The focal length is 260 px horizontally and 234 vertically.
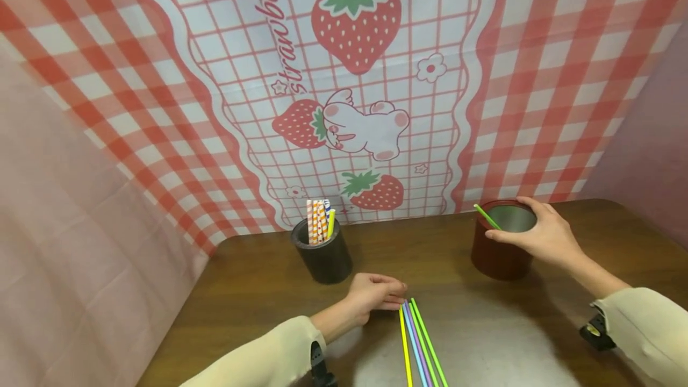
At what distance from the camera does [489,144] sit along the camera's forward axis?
517mm

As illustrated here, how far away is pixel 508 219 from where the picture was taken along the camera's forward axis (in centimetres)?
47.0

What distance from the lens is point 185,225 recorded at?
649 mm

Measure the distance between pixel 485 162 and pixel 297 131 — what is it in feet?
1.30

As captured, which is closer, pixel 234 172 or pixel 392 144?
pixel 392 144

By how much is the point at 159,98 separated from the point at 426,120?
485 millimetres

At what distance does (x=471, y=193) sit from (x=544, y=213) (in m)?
0.21

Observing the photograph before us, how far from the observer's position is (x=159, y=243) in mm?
549

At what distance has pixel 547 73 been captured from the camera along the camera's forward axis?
1.403ft

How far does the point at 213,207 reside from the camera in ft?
2.26

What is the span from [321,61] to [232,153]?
11.05 inches

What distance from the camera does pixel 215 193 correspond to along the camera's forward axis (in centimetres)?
65.3

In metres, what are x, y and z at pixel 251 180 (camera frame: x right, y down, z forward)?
(-0.202, -0.032, 0.610)

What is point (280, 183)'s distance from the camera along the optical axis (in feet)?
2.00

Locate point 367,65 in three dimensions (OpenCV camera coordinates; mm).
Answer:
(45, -220, 408)

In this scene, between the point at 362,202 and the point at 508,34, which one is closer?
the point at 508,34

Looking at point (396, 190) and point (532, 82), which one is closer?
point (532, 82)

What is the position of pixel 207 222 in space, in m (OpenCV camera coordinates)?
(-0.354, 0.088, 0.709)

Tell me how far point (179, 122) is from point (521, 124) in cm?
65.1

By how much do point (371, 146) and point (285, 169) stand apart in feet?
0.65

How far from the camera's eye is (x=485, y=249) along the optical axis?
50.5cm

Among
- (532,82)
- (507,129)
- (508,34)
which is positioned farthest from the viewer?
(507,129)

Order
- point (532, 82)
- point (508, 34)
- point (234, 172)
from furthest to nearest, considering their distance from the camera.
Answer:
point (234, 172) → point (532, 82) → point (508, 34)
